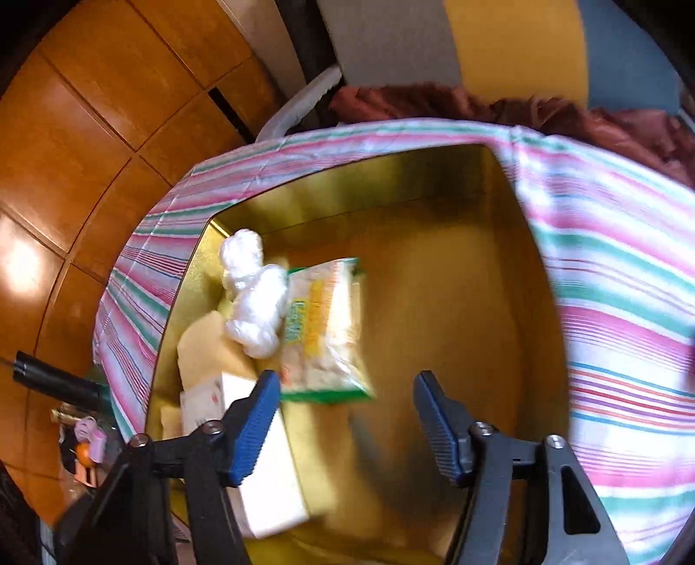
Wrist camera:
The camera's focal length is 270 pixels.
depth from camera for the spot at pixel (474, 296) It's about 159 mm away.
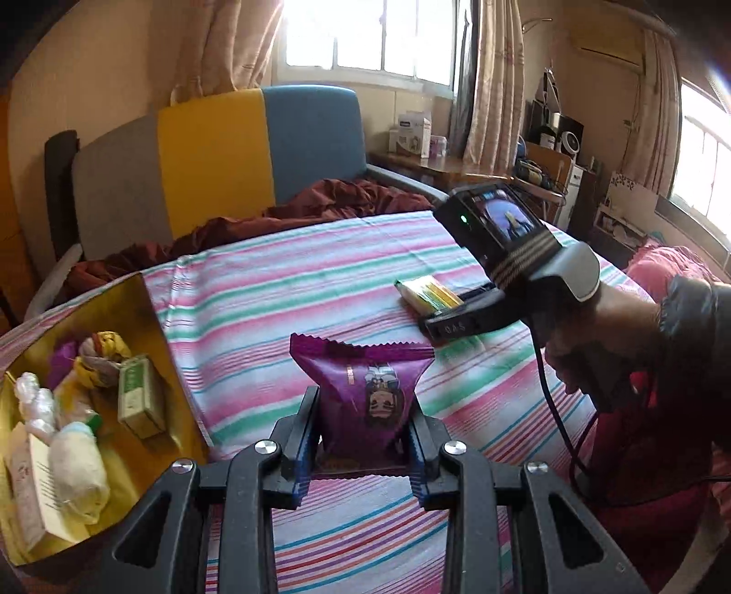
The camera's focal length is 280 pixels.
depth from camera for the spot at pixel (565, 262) It's about 147 mm away.
